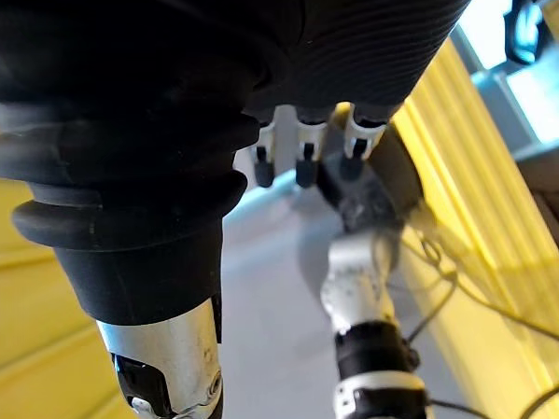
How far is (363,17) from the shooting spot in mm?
74

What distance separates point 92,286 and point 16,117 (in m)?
0.042

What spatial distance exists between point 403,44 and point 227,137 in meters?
0.060

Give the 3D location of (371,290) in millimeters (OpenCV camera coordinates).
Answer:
(104, 92, 321)

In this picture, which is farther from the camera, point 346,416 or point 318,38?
point 346,416

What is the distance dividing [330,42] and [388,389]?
0.897ft

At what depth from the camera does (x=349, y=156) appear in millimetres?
170

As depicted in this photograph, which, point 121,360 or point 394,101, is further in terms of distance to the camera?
point 394,101

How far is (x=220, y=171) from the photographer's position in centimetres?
7.2

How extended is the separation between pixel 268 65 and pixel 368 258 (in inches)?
11.63

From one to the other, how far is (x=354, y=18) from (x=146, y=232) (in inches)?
2.84

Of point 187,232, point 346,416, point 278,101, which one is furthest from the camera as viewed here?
point 346,416

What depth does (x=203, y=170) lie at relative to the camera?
6.7cm

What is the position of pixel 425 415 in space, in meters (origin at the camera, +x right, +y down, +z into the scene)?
(0.122, 0.173, 0.233)

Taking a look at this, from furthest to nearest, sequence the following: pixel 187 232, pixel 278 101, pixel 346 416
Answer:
pixel 346 416, pixel 278 101, pixel 187 232

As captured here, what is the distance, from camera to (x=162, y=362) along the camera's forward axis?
82 mm

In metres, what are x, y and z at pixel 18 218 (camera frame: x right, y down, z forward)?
(-0.058, 0.002, 0.060)

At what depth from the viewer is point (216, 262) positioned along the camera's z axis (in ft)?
0.271

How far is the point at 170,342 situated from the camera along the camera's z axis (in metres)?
0.082

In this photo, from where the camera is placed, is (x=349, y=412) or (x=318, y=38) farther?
(x=349, y=412)

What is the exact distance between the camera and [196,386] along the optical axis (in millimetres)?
85

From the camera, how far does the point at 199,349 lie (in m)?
0.087

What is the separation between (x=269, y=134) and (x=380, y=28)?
8.7cm
